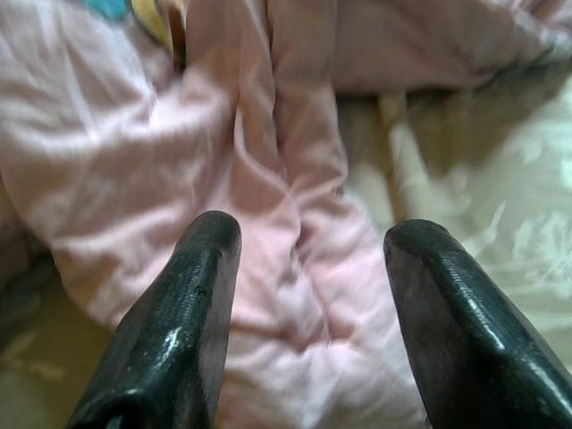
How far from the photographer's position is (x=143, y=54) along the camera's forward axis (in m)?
0.203

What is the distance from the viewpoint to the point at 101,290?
6.19 inches

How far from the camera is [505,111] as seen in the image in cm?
29.1

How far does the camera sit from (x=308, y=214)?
20.4cm

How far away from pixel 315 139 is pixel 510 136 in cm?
16.9

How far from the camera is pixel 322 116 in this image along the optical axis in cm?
22.1

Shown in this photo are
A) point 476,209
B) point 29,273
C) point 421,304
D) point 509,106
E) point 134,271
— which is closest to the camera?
point 421,304

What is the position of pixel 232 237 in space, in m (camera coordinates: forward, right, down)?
(0.096, -0.015, 0.006)

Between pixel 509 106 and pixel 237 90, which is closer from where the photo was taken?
pixel 237 90

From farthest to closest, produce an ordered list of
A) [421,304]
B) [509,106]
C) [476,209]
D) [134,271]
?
[509,106] > [476,209] > [134,271] > [421,304]

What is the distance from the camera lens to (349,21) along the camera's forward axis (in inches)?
9.04

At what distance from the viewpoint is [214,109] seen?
203 millimetres

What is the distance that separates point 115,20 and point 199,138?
0.082 m

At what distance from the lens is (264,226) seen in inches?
7.42

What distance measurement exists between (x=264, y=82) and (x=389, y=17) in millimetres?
103

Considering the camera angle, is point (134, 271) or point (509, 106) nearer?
point (134, 271)

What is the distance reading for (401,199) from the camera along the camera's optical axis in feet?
0.769

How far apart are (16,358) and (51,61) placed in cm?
15.4

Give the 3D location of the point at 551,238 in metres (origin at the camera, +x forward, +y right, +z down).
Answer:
(0.236, 0.172, 0.017)

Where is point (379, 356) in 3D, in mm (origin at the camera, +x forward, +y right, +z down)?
(167, 42, 66)

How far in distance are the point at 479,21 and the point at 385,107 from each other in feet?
0.267

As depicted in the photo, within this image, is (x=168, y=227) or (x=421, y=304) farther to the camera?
(x=168, y=227)

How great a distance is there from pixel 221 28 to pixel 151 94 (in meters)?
0.056
